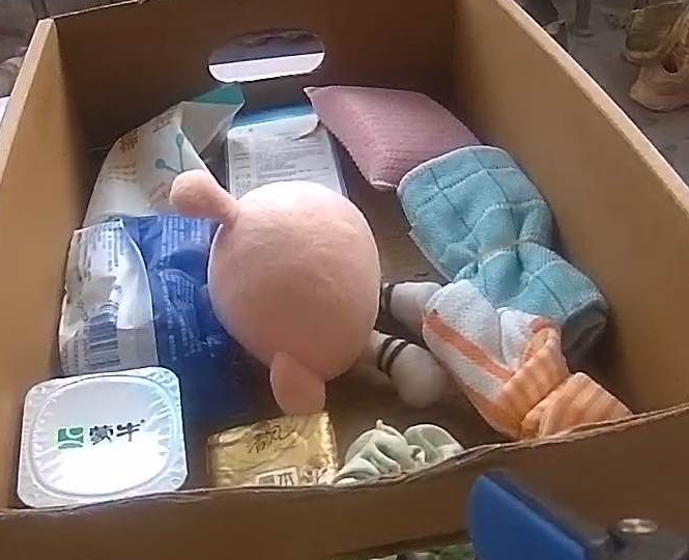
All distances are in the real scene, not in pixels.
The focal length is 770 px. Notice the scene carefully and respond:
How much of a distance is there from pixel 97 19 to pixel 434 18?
0.228m

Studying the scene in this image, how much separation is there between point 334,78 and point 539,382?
29.8 cm

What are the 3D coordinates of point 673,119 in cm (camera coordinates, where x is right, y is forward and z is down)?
(65.8, 140.7, -31.3)

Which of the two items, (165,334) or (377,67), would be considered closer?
(165,334)

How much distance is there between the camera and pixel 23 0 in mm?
1496

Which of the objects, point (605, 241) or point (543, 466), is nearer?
point (543, 466)

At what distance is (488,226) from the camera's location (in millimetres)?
397

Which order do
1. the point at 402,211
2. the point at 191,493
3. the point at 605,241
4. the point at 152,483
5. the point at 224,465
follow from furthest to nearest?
the point at 402,211, the point at 605,241, the point at 224,465, the point at 152,483, the point at 191,493

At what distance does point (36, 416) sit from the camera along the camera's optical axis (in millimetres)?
280

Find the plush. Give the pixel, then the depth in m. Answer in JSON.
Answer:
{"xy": [298, 294], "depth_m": 0.329}

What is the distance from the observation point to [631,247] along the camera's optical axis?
1.066 ft

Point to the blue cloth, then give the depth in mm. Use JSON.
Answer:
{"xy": [498, 243], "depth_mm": 390}

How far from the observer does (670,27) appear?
1.429 meters

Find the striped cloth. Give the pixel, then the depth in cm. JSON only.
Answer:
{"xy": [532, 376], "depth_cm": 31.3}

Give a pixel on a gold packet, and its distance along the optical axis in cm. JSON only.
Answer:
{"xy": [271, 446], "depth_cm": 30.9}

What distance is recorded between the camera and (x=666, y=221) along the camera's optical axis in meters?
0.294

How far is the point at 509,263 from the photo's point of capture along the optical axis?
0.378 meters

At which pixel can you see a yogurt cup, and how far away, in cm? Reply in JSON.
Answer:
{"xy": [105, 434], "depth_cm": 27.8}

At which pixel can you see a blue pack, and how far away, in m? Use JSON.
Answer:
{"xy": [137, 294], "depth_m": 0.352}

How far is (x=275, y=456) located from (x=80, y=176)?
251 millimetres

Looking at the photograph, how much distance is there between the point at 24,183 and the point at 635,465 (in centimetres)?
29.7

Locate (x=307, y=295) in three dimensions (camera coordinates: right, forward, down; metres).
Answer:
(-0.016, 0.330, 0.006)

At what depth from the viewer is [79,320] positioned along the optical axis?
35.0 cm
